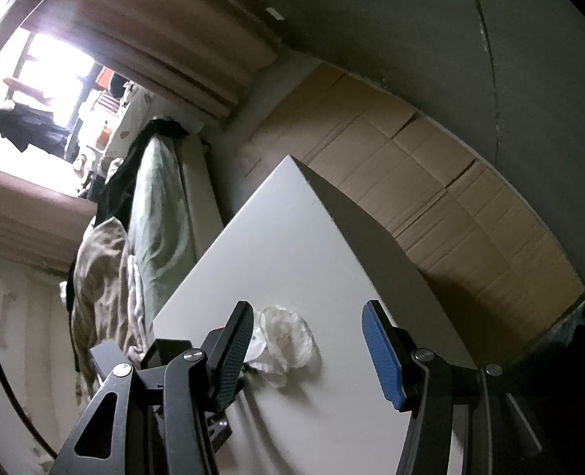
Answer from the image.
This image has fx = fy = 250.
quick check: the point at 172,291 or the point at 112,173 closer to cam?
the point at 172,291
Which is closest to the camera between the point at 295,208 and the point at 199,173?
the point at 295,208
please estimate depth for the point at 186,269
(Unit: millimetres)
about 674 millimetres
Of the point at 335,408 and the point at 193,205, which one is farther from the camera?
the point at 193,205
what's the real distance the point at 172,291 to the point at 335,408
(Unit: millimetres)
about 530 millimetres
